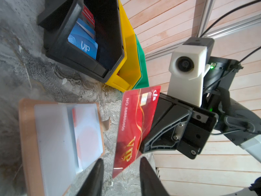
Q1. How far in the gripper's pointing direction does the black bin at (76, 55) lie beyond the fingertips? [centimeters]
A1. 10.8cm.

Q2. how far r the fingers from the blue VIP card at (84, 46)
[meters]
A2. 0.197m.

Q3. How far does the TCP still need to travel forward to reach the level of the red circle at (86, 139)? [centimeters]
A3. 7.8cm.

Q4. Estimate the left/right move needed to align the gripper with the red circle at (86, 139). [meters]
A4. Left: 0.056m.

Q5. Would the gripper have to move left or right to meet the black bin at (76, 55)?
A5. Left.

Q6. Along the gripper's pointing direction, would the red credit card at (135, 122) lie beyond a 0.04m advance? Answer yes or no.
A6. No.

